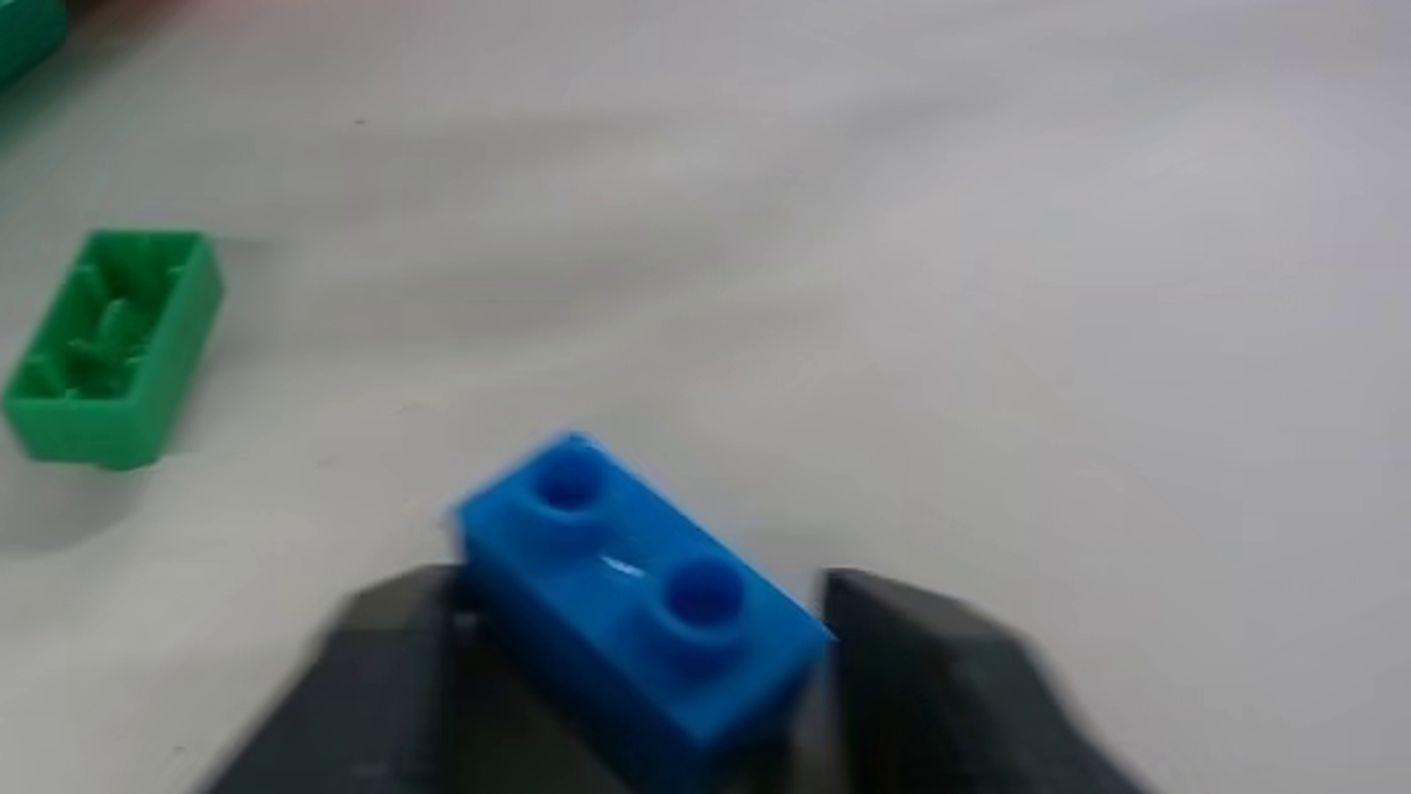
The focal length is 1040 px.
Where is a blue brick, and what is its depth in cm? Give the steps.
Pixel: (642, 640)
Edges: (550, 688), (706, 532)
Apparent span = √((706 − 550)² + (688 − 532)²) = 221 px
Actual span ≈ 2.1 cm
Depth = focal length × actual span / apparent span = 1040 × 2.1 / 221 = 9.9 cm
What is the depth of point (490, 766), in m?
0.10
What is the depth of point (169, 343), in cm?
13.1
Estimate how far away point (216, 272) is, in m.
0.14
